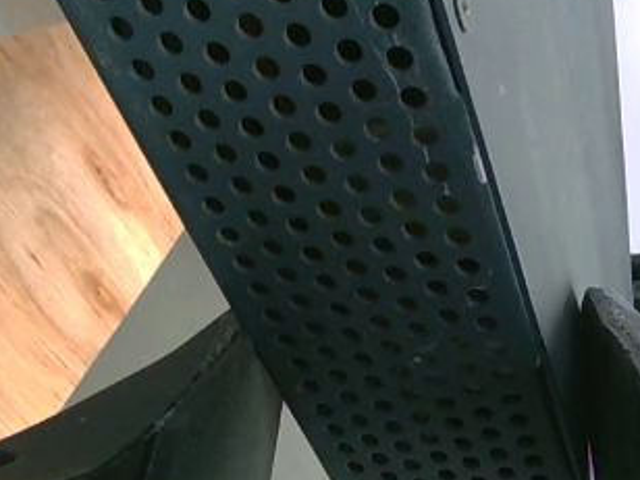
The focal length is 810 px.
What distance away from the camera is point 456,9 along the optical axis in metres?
0.09

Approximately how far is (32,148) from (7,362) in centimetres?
11.1

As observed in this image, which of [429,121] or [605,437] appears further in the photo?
[605,437]

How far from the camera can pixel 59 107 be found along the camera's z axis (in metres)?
0.47

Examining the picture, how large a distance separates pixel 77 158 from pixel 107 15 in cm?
39.6

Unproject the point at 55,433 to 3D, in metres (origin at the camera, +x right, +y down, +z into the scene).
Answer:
(-0.027, 0.020, 0.088)

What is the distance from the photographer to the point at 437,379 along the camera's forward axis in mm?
120

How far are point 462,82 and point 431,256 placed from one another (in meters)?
0.03

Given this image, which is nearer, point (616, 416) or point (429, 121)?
point (429, 121)

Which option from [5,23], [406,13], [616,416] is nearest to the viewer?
[406,13]

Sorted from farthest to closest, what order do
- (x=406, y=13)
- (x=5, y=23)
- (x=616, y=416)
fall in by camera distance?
1. (x=5, y=23)
2. (x=616, y=416)
3. (x=406, y=13)

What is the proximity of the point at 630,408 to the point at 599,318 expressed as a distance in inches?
0.89

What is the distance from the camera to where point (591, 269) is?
16.9 cm

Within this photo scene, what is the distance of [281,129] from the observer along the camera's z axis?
0.10 meters

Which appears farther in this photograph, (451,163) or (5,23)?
(5,23)

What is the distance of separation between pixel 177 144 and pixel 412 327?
0.133 ft

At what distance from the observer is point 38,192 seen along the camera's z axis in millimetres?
444

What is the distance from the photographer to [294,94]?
9.4 centimetres

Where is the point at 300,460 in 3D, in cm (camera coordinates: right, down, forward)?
(-1.3, 17.2, 65.2)

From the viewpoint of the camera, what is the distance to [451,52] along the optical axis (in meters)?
0.09

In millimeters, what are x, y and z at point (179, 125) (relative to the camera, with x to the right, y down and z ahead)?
(-17, -14, 101)

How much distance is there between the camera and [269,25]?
0.09m

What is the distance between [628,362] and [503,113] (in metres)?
0.04
